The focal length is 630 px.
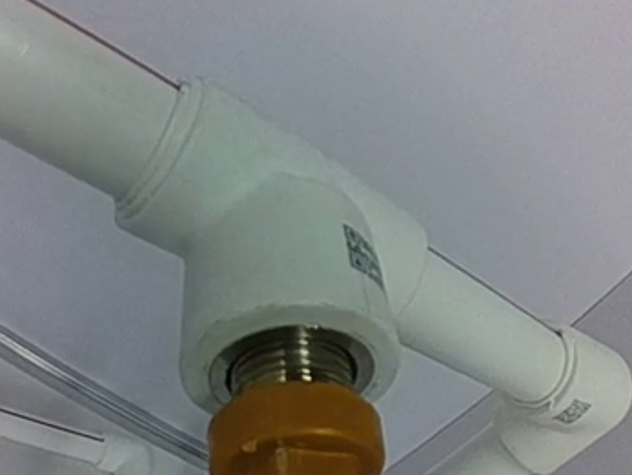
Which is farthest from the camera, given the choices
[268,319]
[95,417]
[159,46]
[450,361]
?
[95,417]

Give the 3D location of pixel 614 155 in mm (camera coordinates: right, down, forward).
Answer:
(237, -69, 460)

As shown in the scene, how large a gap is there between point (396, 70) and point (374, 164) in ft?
0.24

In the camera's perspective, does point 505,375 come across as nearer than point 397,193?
Yes

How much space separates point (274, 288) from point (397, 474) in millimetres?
577

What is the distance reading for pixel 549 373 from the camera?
6.77 inches

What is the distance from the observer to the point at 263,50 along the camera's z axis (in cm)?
43.2

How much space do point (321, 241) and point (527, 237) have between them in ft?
1.41

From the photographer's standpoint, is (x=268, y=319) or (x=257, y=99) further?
(x=257, y=99)

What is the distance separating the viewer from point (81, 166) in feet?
0.34

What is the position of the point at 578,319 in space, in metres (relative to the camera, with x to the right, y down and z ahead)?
(0.239, 0.072, 0.534)

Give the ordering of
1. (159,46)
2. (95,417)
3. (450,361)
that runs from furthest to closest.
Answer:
(95,417), (159,46), (450,361)

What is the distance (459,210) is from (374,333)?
406 millimetres

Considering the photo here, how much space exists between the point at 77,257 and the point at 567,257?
0.42 meters

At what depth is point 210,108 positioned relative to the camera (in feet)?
0.36

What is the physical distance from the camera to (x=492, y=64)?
17.02 inches

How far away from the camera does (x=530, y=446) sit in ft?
0.63

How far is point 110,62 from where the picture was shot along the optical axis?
0.10 m

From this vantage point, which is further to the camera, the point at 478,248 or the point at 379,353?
the point at 478,248

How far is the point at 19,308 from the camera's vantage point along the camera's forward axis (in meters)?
0.54

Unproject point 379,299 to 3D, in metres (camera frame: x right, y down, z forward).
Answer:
(0.010, 0.010, 0.101)

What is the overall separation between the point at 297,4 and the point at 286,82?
5.8cm

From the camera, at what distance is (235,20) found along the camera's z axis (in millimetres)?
423
